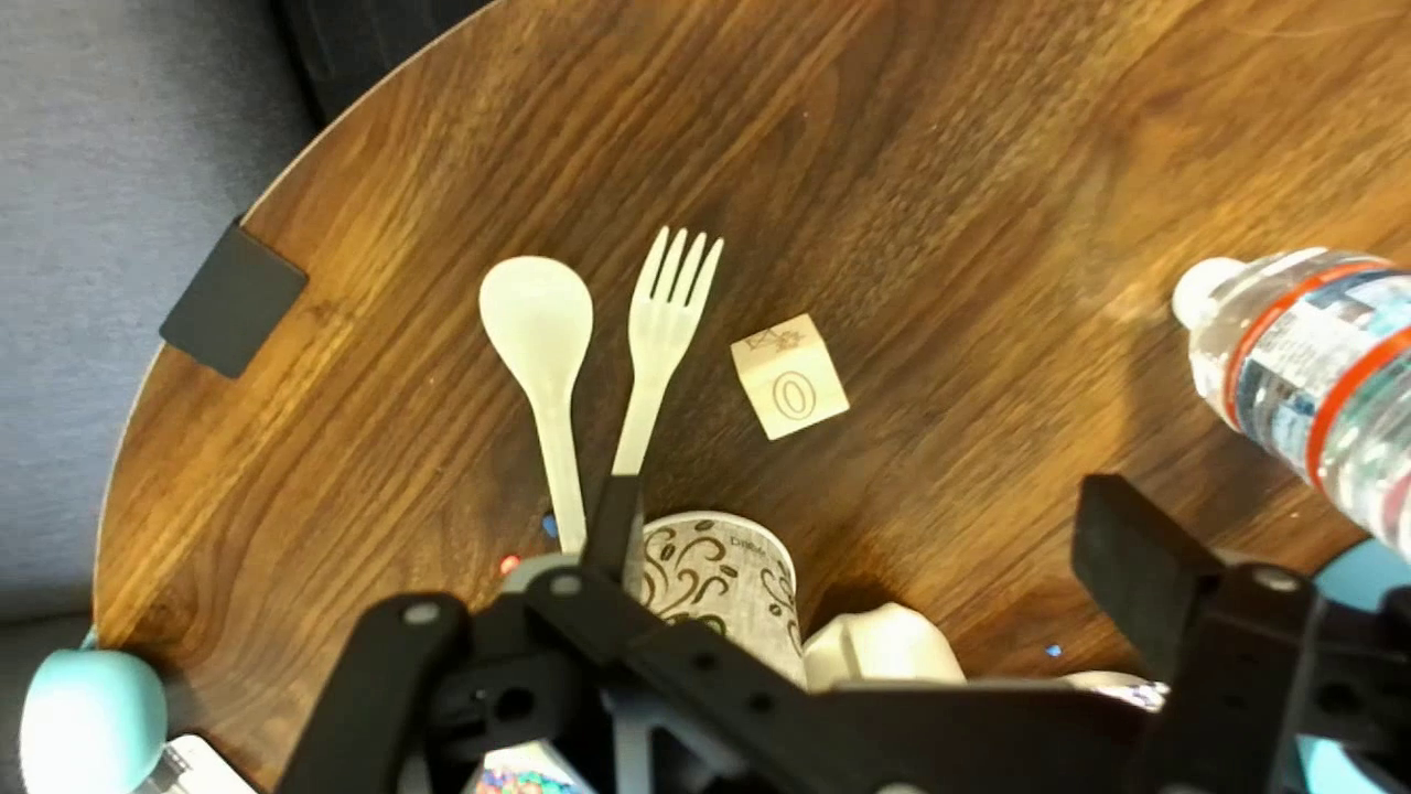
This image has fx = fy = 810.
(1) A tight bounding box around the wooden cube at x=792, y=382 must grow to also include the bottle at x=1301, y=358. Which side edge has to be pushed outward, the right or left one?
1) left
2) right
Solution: 2)
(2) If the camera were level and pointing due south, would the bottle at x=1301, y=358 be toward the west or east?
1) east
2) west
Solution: 2)
